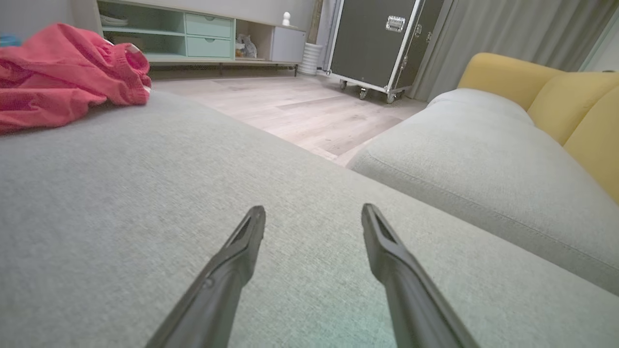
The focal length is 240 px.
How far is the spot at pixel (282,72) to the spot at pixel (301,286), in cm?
Around 325.4 centimetres.
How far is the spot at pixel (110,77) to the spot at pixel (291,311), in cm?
Around 39.4 centimetres.
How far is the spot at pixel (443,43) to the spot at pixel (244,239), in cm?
Around 363.9 centimetres.
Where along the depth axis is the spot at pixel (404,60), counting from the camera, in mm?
Around 2230 millimetres.
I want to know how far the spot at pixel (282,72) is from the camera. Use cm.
Around 297.2 centimetres.
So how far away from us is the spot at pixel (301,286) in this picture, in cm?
Around 14.5 centimetres.
